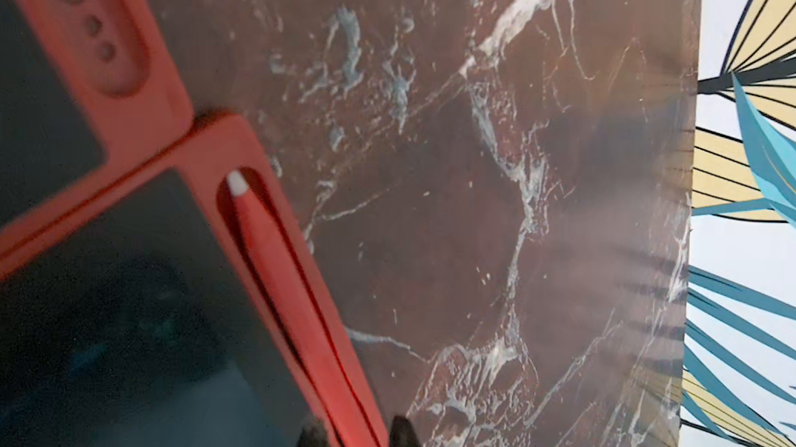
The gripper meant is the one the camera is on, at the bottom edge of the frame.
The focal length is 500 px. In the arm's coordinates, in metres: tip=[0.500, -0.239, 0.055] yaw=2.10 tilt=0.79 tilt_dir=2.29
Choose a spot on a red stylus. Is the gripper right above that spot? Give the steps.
Red stylus: at (282, 274)
Spot straight below the gripper: (278, 367)
Gap right in the picture ≈ 0.002 m
Gap up in the picture ≈ 0.022 m
Picture right, in the arm's axes = (cos(yaw), sin(yaw)) = (cos(2.10), sin(2.10)) = (-0.505, 0.863)
Picture up, in the arm's axes = (-sin(yaw), cos(yaw)) = (-0.863, -0.505)
Move = gap right * picture right + gap up * picture up = 0.002 * (-0.505, 0.863) + 0.022 * (-0.863, -0.505) = (-0.020, -0.009) m
New position = tip + move = (0.500, -0.239) + (-0.020, -0.009) = (0.480, -0.248) m
Distance to move = sqrt((-0.020)^2 + (-0.009)^2) = 0.022 m
Lined up (within 0.02 m)? 0.022 >= 0.02, so no
